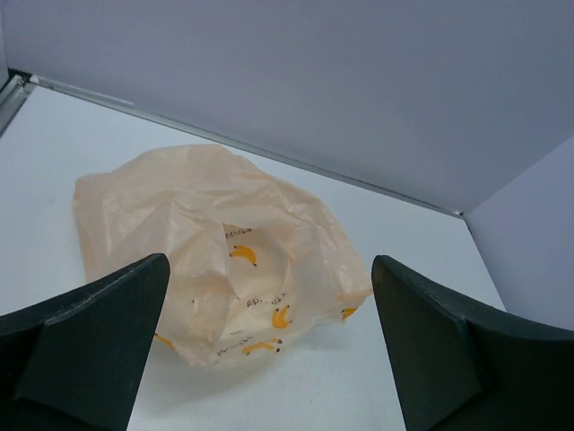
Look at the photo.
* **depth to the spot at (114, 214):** 41.0 cm
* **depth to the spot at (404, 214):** 90.9 cm
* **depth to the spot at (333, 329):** 60.5 cm
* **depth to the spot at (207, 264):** 34.9 cm
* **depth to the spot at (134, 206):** 41.8 cm
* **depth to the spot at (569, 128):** 80.5 cm
